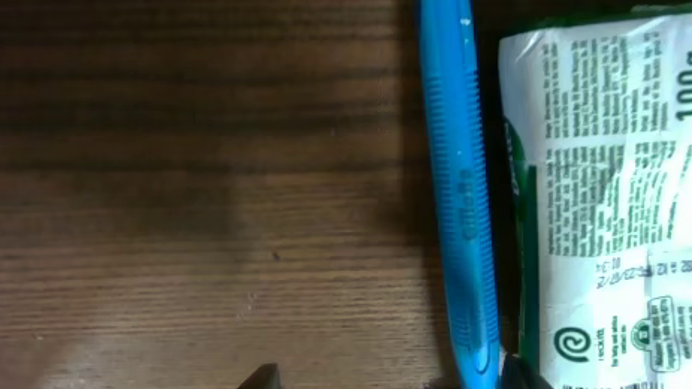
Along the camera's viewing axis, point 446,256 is 10.1 centimeters out.
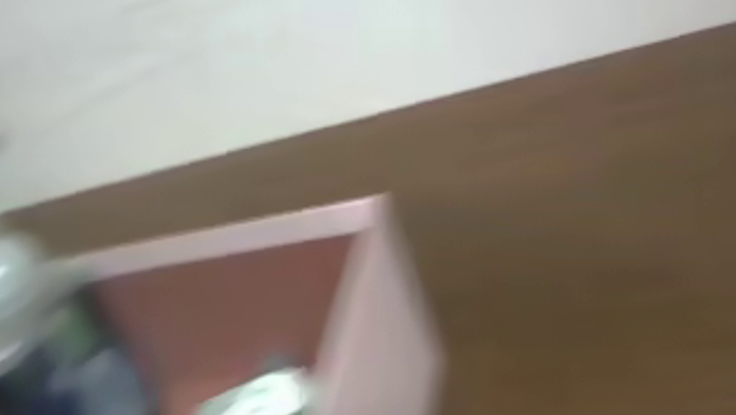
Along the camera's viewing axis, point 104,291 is 37.7 centimeters out.
